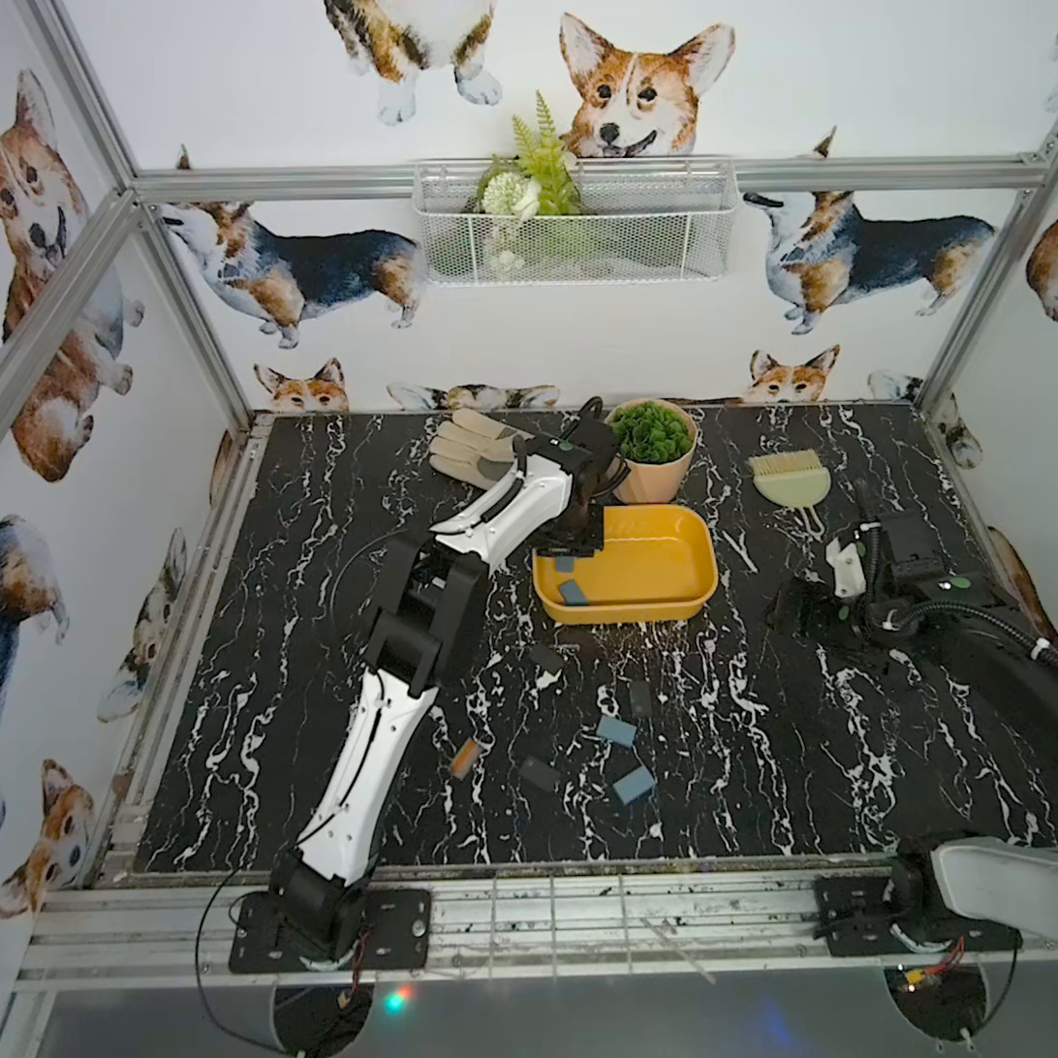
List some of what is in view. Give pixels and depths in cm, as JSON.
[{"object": "blue eraser", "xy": [614, 730], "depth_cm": 89.1}, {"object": "black eraser", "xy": [542, 653], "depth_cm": 96.0}, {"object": "aluminium front rail", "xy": [152, 932], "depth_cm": 76.4}, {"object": "orange white eraser", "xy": [466, 757], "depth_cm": 86.5}, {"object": "artificial fern and flower", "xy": [530, 190], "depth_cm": 83.3}, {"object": "blue eraser", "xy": [637, 782], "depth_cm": 84.9}]
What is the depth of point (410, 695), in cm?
63.5
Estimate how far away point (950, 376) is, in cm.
120.4
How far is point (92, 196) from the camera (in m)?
0.89
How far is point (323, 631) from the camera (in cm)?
98.0
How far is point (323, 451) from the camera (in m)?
1.19
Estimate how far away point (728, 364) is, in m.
1.22
